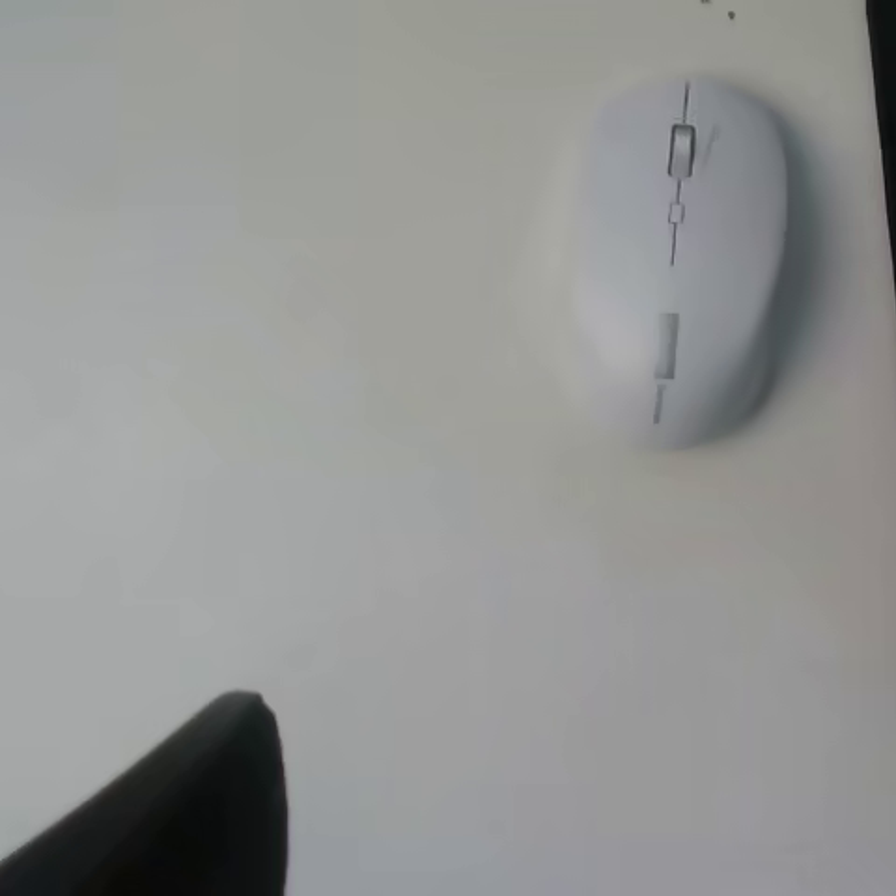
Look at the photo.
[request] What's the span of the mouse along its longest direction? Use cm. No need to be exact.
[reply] The length of the mouse is about 11 cm.
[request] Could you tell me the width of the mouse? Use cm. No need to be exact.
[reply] To grasp the mouse, the gripper must open about 6 cm.
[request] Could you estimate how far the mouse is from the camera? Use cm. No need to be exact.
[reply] The mouse has a depth from the camera of 31 cm.
